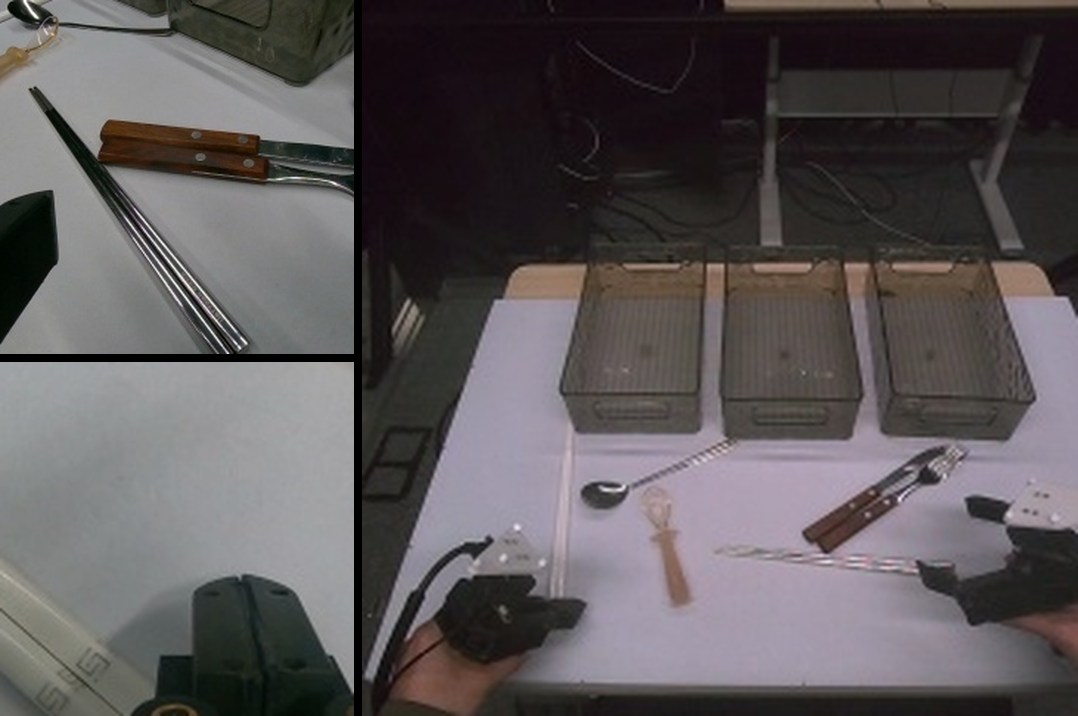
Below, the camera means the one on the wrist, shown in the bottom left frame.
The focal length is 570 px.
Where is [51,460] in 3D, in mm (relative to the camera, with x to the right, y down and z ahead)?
(-27, -17, 125)

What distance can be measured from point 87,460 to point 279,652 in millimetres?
67

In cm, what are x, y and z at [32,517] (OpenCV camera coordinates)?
(-3.0, -0.4, 11.9)

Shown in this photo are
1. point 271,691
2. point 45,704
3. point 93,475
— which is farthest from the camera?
point 93,475

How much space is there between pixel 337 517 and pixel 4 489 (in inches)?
2.90

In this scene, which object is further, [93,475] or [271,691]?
[93,475]

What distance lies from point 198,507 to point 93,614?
33 millimetres

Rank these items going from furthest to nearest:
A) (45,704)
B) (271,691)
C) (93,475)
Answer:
(93,475)
(45,704)
(271,691)

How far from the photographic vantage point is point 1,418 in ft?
0.417

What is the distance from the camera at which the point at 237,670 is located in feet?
0.248

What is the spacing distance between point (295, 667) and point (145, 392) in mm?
82

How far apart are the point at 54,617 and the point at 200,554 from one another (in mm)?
33

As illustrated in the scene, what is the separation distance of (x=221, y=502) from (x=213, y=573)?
0.056 ft

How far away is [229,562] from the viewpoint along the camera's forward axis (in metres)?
0.122

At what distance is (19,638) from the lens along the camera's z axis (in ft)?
0.354

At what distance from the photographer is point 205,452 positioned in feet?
0.433

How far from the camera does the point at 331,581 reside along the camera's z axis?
0.124 meters

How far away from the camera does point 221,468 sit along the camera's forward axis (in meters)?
0.131

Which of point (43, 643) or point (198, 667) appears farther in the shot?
point (43, 643)

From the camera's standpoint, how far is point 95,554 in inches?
4.64

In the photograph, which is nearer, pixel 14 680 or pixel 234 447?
pixel 14 680

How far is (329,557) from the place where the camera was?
12.7cm

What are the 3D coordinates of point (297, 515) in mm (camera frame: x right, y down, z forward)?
(27, -5, 130)
